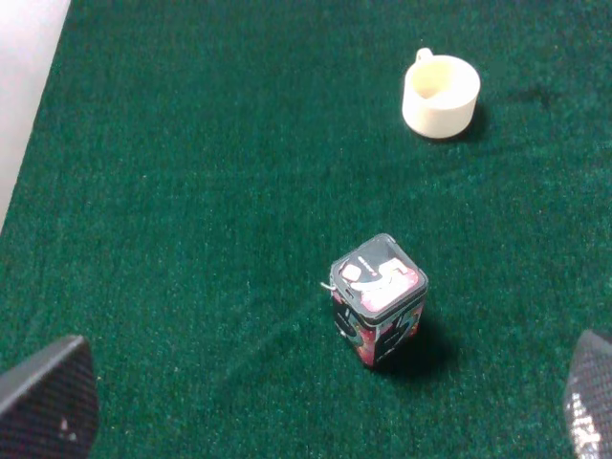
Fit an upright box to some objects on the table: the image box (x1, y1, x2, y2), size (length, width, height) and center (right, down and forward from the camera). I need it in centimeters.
small black tin box: [325, 233, 428, 367]; [4.5, 4.3, 8.1]; [4.2, 4.9, 34.9] cm
white cup: [403, 48, 481, 139]; [6.9, 5.5, 3.8]; [10.8, -10.7, 46.5] cm

